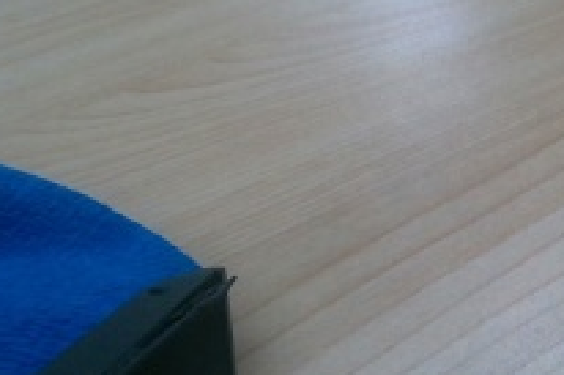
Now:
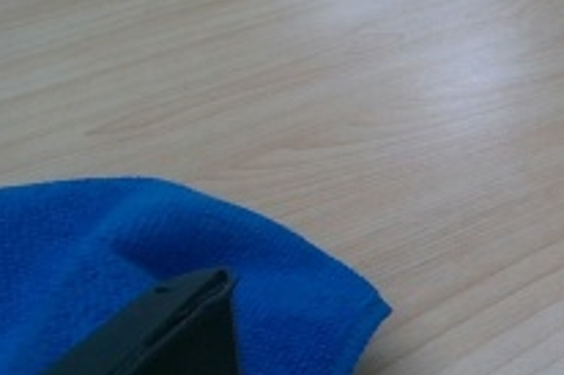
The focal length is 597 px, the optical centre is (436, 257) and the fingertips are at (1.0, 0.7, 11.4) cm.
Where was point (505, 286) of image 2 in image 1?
[389, 254]
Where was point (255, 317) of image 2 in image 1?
[6, 321]
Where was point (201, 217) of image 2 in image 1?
out of view
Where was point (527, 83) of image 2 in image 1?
[430, 7]
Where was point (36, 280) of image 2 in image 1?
out of view
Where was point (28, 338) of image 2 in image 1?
out of view
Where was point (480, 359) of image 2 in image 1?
[352, 349]
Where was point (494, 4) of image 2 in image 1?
out of view
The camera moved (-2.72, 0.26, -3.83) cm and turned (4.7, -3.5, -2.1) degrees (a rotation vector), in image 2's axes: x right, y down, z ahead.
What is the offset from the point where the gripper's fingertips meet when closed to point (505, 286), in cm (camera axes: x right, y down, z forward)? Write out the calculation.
Same point in image 1: (389, 254)
Lens distortion: small
Corrected for the turn = (389, 254) rotated by (-4.7, 3.5, 2.1) degrees = (425, 302)
Shift in x = 425 − 505 = -80 px
Pixels from centre = 425 − 436 = -11 px
Depth = (focal length × move right − pixels from centre × move ahead) / shift = (597 × (-2.72) − (-11) × (-3.83)) / (-80) = (-1623.84 − 42.13) / (-80) = -1665.97 / (-80) = 20.8 cm
Right of the camera = (x − centre x) × depth / focal length = (505 − 436) × 20.8 / 597 = 2.4 cm
Down from the camera = (y − centre y) × depth / focal length = (286 − 257) × 20.8 / 597 = 1.0 cm
From the fingertips = (right, down, depth) − fingertips = (2.4, 1.0, 20.8) − (1.0, 0.7, 11.4) = (1.4, 0.3, 9.4) cm
Between the fingers? no
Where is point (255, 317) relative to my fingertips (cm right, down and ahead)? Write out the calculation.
Same point in image 1: (6, 321)
Lens distortion: small
Corrected for the turn = (6, 321) rotated by (-4.7, 3.5, 2.1) degrees = (52, 353)
Shift in x = 52 − 255 = -203 px
Pixels from centre = 52 − 436 = -384 px
Depth = (focal length × move right − pixels from centre × move ahead) / shift = (597 × (-2.72) − (-384) × (-3.83)) / (-203) = (-1623.84 − 1470.72) / (-203) = -3094.56 / (-203) = 15.2 cm
Right of the camera = (x − centre x) × depth / focal length = (255 − 436) × 15.2 / 597 = -4.6 cm
Down from the camera = (y − centre y) × depth / focal length = (317 − 257) × 15.2 / 597 = 1.5 cm
From the fingertips = (right, down, depth) − fingertips = (-4.6, 1.5, 15.2) − (1.0, 0.7, 11.4) = (-5.6, 0.8, 3.8) cm
Between the fingers? no
